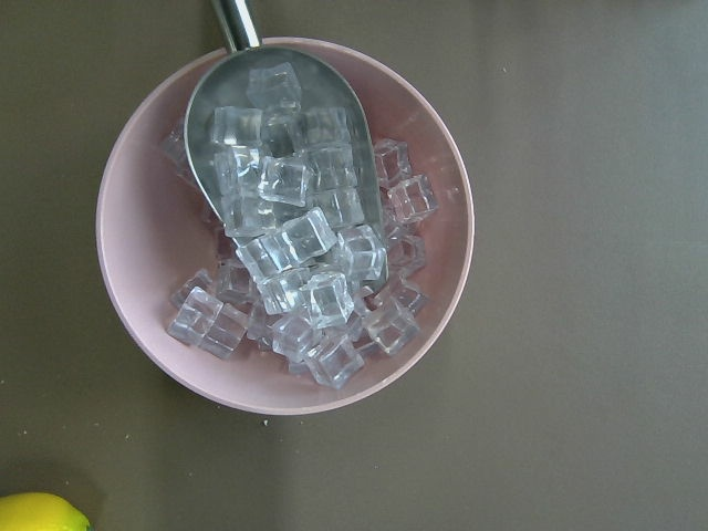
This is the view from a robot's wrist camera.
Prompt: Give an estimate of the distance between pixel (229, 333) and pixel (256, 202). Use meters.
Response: 0.081 m.

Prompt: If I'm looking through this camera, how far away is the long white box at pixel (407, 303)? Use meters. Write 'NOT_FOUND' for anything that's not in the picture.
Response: NOT_FOUND

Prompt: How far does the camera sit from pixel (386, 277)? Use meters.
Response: 0.280 m.

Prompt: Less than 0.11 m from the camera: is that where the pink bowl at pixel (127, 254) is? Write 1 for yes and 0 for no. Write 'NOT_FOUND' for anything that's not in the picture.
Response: 0

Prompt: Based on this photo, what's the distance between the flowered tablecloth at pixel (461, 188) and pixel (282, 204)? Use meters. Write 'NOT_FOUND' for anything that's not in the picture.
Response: NOT_FOUND

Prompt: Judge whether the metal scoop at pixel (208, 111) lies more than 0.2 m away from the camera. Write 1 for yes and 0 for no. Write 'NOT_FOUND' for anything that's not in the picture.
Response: 1

